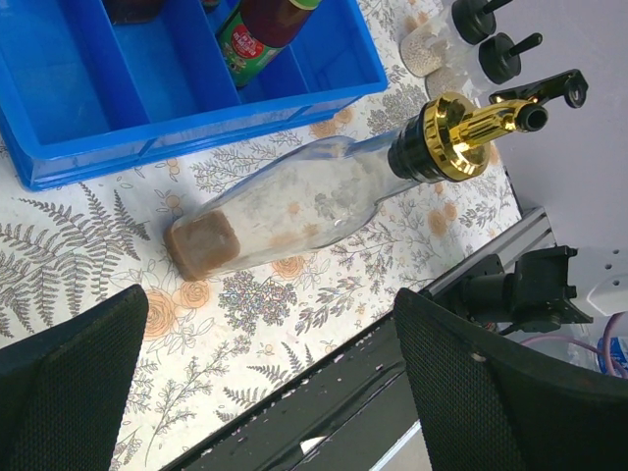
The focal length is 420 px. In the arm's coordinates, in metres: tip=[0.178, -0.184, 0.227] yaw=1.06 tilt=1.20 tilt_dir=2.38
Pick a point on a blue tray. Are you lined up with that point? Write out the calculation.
Blue tray: pixel (118, 98)
Where the gripper would land, going straight down: (121, 322)
Gap right in the picture: about -0.027 m
Gap up in the picture: about 0.171 m
Picture right, in the arm's axes = (cos(yaw), sin(yaw)) = (cos(1.06), sin(1.06)) = (0.489, 0.872)
Picture up, in the arm's axes = (-sin(yaw), cos(yaw)) = (-0.872, 0.489)
Move = gap right * picture right + gap up * picture up = -0.027 * (0.489, 0.872) + 0.171 * (-0.872, 0.489) = (-0.162, 0.060) m
Goal = tip + move = (0.178, -0.184) + (-0.162, 0.060) = (0.016, -0.124) m
Distance to move = sqrt((-0.162)^2 + 0.060^2) = 0.173 m
Lined up (within 0.02 m)? 0.173 >= 0.02, so no
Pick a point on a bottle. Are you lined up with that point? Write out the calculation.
Bottle: pixel (262, 25)
Where the gripper would land, going straight down: (121, 322)
Gap right in the picture: about 0.061 m
Gap up in the picture: about 0.228 m
Picture right, in the arm's axes = (cos(yaw), sin(yaw)) = (cos(1.06), sin(1.06)) = (0.489, 0.872)
Picture up, in the arm's axes = (-sin(yaw), cos(yaw)) = (-0.872, 0.489)
Move = gap right * picture right + gap up * picture up = 0.061 * (0.489, 0.872) + 0.228 * (-0.872, 0.489) = (-0.169, 0.165) m
Goal = tip + move = (0.178, -0.184) + (-0.169, 0.165) = (0.009, -0.019) m
Distance to move = sqrt((-0.169)^2 + 0.165^2) = 0.236 m
Lined up (within 0.02 m)? 0.236 >= 0.02, so no
